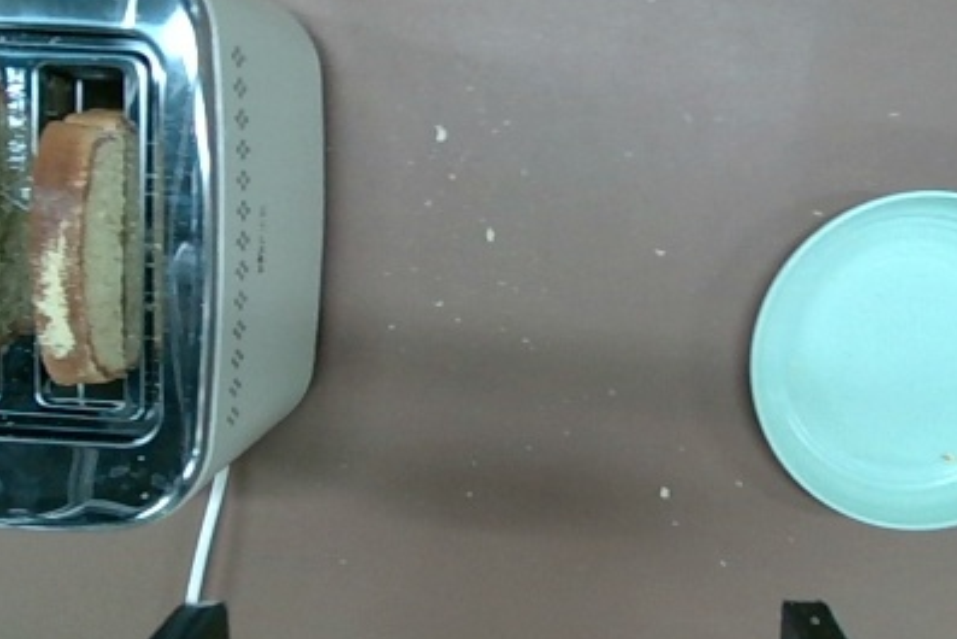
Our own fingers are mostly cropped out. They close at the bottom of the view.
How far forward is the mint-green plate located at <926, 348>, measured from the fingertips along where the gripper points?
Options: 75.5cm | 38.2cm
38.2cm

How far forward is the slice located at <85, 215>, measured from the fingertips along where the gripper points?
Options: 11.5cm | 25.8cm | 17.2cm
17.2cm

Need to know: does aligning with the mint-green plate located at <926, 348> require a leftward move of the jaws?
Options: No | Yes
No

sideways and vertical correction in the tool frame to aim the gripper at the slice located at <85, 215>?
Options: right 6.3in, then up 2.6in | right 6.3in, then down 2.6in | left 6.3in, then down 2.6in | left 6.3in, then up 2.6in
left 6.3in, then up 2.6in

